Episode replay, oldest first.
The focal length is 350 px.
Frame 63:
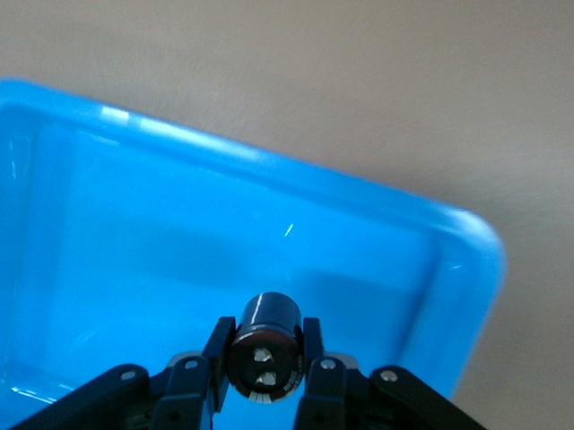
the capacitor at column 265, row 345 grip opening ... 1 in.
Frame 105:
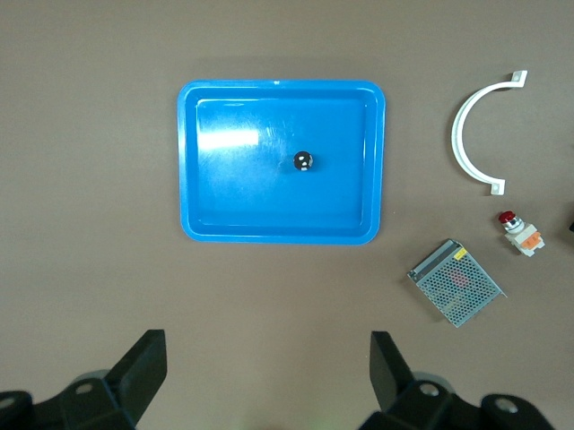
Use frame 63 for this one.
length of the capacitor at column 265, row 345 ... 2 in.
